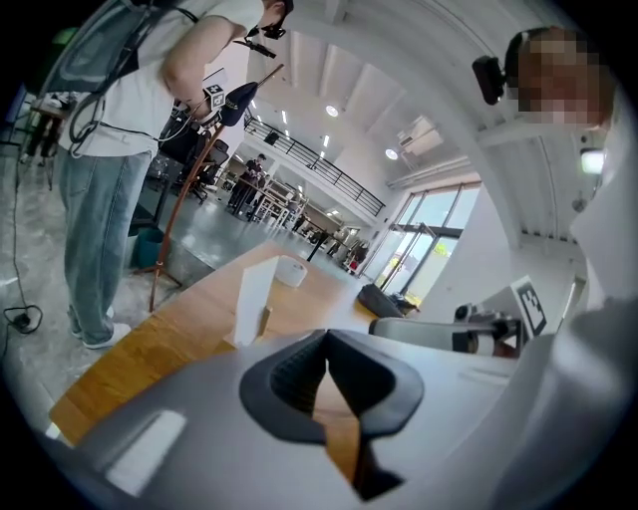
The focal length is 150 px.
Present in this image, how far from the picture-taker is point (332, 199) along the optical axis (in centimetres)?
551.6

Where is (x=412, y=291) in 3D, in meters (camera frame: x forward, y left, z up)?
(3.602, -2.406, -0.948)

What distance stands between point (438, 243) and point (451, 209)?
1.080 metres

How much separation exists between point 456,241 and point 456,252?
24.88 inches

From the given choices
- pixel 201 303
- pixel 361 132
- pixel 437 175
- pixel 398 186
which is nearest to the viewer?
pixel 201 303

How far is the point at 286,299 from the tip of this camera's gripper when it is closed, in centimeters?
31.1

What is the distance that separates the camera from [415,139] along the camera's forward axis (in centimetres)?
335.5

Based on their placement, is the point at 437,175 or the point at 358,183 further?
the point at 358,183

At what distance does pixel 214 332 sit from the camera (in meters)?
0.180

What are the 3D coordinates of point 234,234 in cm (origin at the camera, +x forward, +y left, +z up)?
(193.6, 122.2, 30.0)

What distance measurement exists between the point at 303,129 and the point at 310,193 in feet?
7.907

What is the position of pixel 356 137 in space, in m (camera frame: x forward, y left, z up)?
(4.652, -1.280, 4.367)

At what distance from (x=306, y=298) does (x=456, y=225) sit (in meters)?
4.508

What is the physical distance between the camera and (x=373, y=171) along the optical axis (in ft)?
17.488

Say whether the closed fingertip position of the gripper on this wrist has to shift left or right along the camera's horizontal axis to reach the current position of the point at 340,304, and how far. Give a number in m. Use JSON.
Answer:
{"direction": "right", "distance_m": 0.071}

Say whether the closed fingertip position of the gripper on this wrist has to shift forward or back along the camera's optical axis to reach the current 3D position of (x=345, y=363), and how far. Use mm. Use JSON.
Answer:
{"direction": "back", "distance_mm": 31}

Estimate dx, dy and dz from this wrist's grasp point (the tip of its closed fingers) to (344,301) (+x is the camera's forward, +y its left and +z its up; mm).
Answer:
(565, -97, -158)

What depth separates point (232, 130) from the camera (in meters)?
2.690

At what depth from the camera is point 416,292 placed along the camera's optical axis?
3452mm

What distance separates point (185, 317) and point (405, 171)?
7188mm

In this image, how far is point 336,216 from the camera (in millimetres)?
5755

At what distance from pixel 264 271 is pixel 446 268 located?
12.329ft

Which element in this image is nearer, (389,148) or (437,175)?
(437,175)

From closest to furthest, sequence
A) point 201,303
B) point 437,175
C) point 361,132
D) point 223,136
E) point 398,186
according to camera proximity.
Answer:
point 201,303
point 223,136
point 437,175
point 361,132
point 398,186

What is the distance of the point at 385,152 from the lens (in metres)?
4.914

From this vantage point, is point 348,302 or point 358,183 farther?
point 358,183

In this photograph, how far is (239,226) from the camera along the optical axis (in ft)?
7.818
